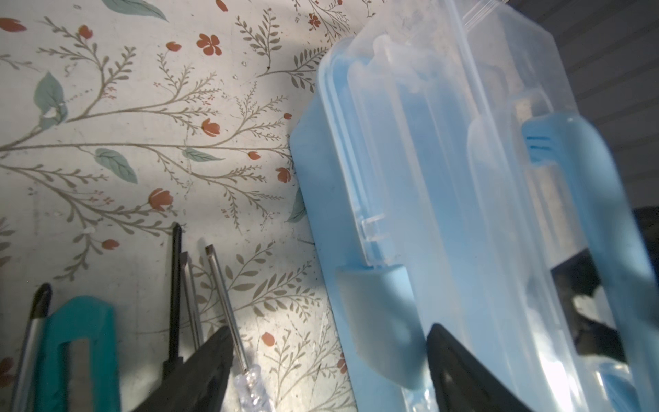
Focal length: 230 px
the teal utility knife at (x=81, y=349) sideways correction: left 11 centimetres
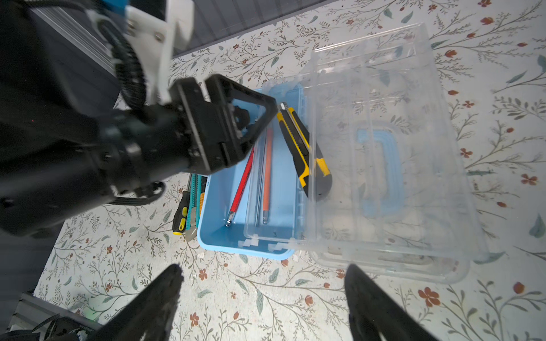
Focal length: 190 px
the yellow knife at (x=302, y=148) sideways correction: right 5 centimetres
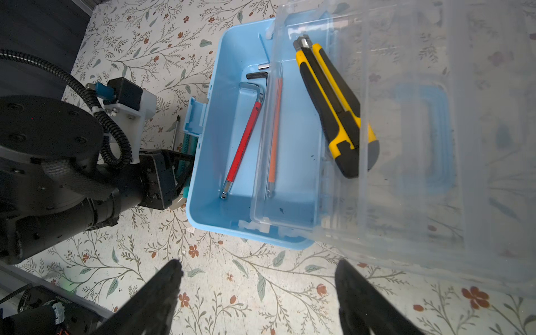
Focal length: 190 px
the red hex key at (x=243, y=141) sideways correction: left 2 centimetres
